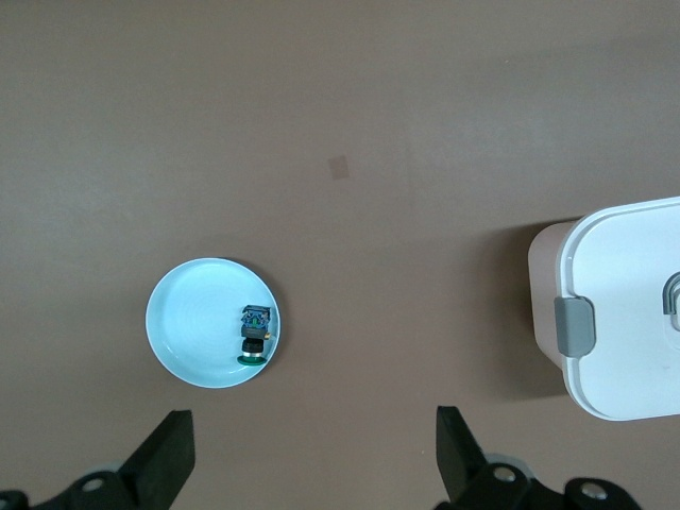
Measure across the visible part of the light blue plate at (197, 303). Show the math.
True span ≈ 18.2 cm
Edge pixels: (213, 258), (213, 387)
Span in pixels = 387 − 258 = 129 px
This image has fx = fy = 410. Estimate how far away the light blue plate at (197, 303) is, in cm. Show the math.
Depth = focal length × true span ÷ span in pixels = 410 × 18.2 ÷ 129 = 57.8 cm
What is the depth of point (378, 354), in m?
0.59
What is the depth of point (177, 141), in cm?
55.3
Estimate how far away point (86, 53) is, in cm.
53.9
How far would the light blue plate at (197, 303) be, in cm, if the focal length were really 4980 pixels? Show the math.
Depth = focal length × true span ÷ span in pixels = 4980 × 18.2 ÷ 129 = 702.6 cm
